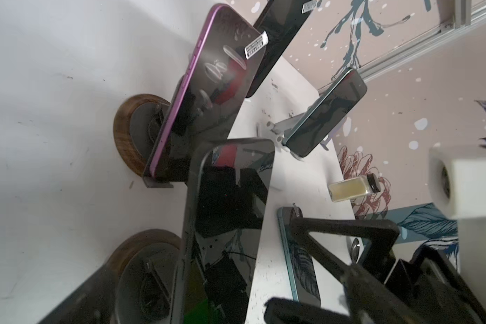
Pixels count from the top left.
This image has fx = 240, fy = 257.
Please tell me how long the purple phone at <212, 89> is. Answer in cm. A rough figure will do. Around 14 cm long.
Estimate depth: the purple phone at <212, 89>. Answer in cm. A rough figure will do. I'd say 20 cm.
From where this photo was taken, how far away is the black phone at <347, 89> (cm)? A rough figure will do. The camera is 35 cm from the black phone at <347, 89>.
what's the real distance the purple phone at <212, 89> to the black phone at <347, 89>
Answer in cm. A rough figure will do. It's about 25 cm.
